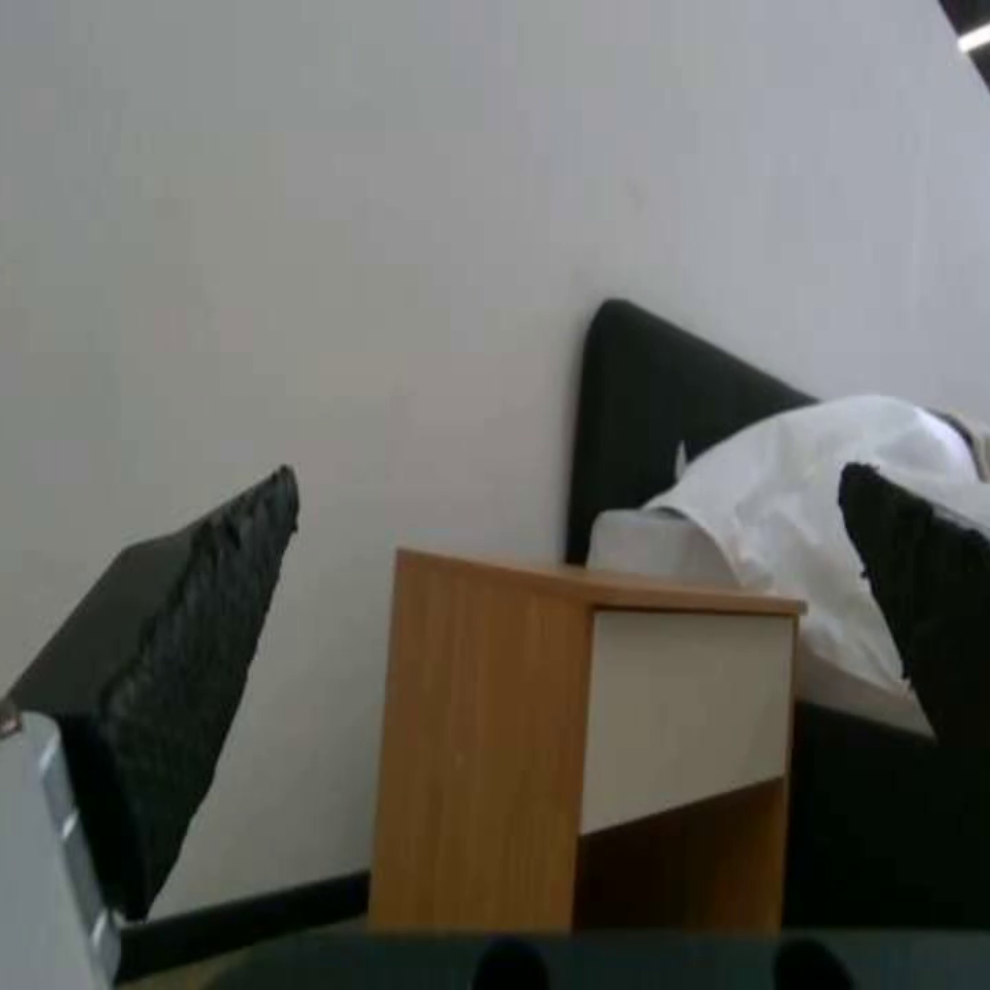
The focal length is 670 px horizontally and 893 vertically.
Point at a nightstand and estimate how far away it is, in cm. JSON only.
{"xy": [585, 744], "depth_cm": 54.5}
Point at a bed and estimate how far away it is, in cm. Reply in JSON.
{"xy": [974, 497], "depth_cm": 76.6}
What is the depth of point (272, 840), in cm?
88.6
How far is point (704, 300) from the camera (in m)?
1.41
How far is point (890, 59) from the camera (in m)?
1.92
